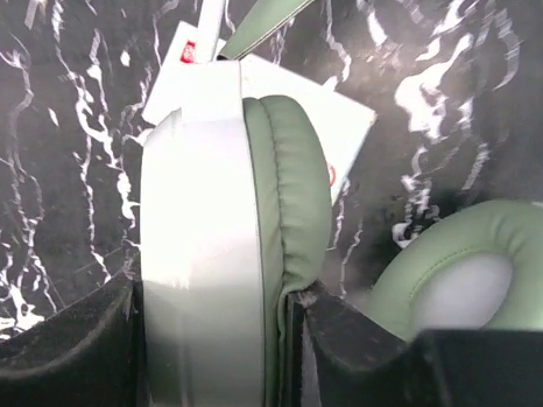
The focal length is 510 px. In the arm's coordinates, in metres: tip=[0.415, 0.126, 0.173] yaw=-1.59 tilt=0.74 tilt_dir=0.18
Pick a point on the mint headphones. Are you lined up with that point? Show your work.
Mint headphones: pixel (514, 266)
Going straight down, the gripper lands at: (218, 260)
Gap right in the picture ≈ 0.101 m
Gap up in the picture ≈ -0.013 m
Picture right, in the arm's axes = (cos(yaw), sin(yaw)) = (cos(-1.59), sin(-1.59)) = (-0.019, -1.000)
Picture up, in the arm's axes = (-sin(yaw), cos(yaw)) = (1.000, -0.019)
Move = gap right × picture right + gap up × picture up = 0.101 × (-0.019, -1.000) + (-0.013) × (1.000, -0.019) = (-0.015, -0.101) m
Target = tip + move = (0.415, 0.126) + (-0.015, -0.101) = (0.400, 0.025) m
Distance to move = √((-0.015)² + (-0.101)²) = 0.102 m
Lined up (within 0.02 m)? 0.102 ≥ 0.02, so no
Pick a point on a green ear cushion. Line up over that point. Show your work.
Green ear cushion: pixel (514, 230)
Going straight down, the gripper lands at: (218, 260)
Gap right in the picture ≈ 0.104 m
Gap up in the picture ≈ -0.001 m
Picture right, in the arm's axes = (cos(yaw), sin(yaw)) = (cos(-1.59), sin(-1.59)) = (-0.019, -1.000)
Picture up, in the arm's axes = (-sin(yaw), cos(yaw)) = (1.000, -0.019)
Move = gap right × picture right + gap up × picture up = 0.104 × (-0.019, -1.000) + (-0.001) × (1.000, -0.019) = (-0.003, -0.104) m
Target = tip + move = (0.415, 0.126) + (-0.003, -0.104) = (0.412, 0.022) m
Distance to move = √((-0.003)² + (-0.104)²) = 0.104 m
Lined up already (within 0.02 m)? 0.104 ≥ 0.02, so no
